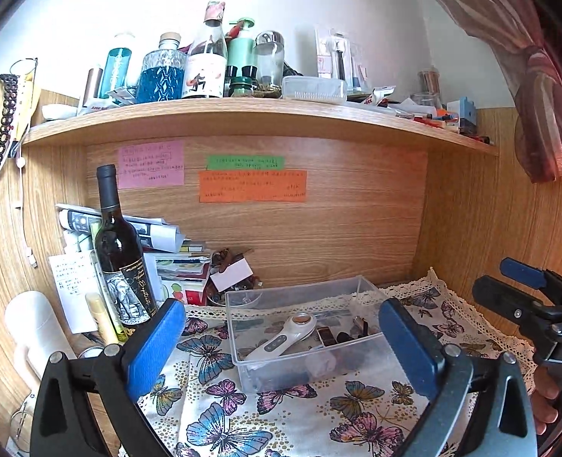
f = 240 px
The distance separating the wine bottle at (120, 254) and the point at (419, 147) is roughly 556 millimetres.
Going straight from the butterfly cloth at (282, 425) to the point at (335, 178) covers 435 millimetres.
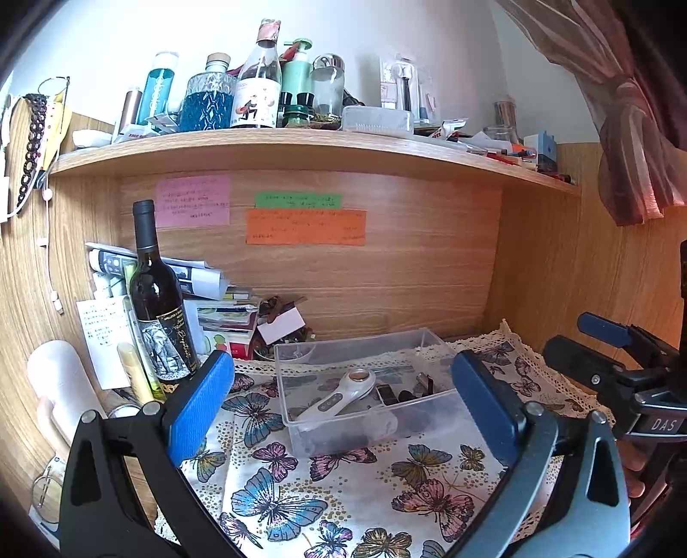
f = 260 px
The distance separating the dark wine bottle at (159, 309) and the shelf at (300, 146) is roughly 231 millimetres.
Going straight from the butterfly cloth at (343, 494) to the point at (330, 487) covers 17 millimetres.
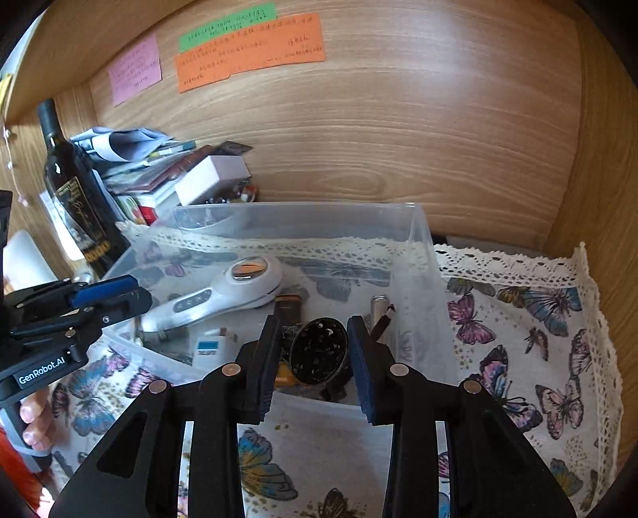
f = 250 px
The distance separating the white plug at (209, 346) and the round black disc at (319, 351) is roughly 77 millimetres.
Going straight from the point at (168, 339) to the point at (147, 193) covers 179 millimetres.
